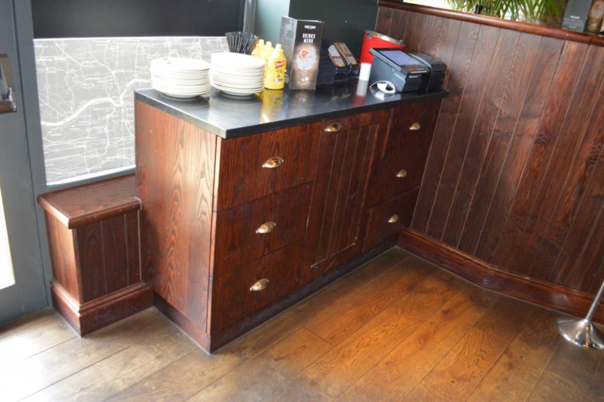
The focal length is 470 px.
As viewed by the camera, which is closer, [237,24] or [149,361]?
[149,361]

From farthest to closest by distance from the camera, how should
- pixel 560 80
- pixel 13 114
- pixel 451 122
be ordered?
pixel 451 122 > pixel 560 80 > pixel 13 114

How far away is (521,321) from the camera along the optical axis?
2.21m

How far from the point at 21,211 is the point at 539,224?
7.28 ft

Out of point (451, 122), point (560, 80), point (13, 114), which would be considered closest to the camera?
point (13, 114)

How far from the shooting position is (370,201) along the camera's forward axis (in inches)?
89.6

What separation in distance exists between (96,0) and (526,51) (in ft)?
5.79

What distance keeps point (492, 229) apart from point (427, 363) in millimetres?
848

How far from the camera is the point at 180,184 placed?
1626 mm

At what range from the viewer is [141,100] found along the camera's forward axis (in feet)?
5.42

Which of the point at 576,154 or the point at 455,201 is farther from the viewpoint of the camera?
the point at 455,201

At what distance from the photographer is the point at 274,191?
1.69 metres

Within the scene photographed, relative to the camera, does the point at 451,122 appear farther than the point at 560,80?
Yes

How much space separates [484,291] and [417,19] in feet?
4.64

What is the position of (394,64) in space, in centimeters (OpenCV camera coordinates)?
(42, -62, 216)

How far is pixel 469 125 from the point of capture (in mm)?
2350

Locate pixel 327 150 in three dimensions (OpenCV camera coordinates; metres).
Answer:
(0.10, -0.20, 1.83)

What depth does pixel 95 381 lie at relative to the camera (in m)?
1.61

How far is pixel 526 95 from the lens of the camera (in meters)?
2.14

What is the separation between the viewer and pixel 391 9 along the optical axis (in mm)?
2480

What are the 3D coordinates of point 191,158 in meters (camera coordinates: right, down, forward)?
(-0.36, -0.14, 1.55)

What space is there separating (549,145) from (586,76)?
12.6 inches

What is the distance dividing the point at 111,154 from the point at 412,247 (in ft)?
5.42
